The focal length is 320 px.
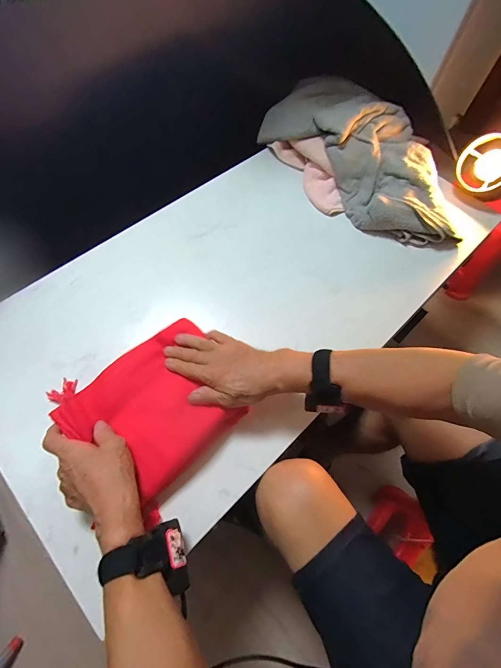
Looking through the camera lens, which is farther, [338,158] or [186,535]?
[338,158]

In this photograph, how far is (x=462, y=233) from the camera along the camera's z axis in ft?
2.14

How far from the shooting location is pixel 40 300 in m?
0.57

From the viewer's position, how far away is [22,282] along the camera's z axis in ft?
3.18

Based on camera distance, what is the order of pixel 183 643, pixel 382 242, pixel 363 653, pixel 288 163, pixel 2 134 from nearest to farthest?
pixel 183 643 < pixel 363 653 < pixel 382 242 < pixel 288 163 < pixel 2 134

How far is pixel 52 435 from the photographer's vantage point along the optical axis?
395 millimetres

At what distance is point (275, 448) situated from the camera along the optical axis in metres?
0.46

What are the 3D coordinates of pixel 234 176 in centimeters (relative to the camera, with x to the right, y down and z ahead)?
(-3.4, -32.9, 67.5)

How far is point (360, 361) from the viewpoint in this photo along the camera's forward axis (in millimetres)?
388

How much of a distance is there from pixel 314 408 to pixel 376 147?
55.0 centimetres

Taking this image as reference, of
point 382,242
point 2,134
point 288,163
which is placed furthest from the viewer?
point 2,134

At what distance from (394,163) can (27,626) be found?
1267 millimetres

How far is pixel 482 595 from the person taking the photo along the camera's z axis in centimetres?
27.1

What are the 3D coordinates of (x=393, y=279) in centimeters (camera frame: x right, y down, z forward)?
(27.4, -10.5, 62.0)

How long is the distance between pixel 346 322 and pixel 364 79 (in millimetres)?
628

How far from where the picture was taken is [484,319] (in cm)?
109.7

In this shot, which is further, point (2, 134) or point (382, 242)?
point (2, 134)

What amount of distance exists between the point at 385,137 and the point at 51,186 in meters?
0.87

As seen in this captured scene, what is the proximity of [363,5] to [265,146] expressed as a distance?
0.32 m

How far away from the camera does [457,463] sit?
1.517 feet

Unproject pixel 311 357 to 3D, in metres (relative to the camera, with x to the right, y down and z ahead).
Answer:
(0.077, 0.030, 0.414)

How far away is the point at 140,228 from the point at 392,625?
70.6 centimetres

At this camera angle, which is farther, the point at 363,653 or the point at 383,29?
the point at 383,29
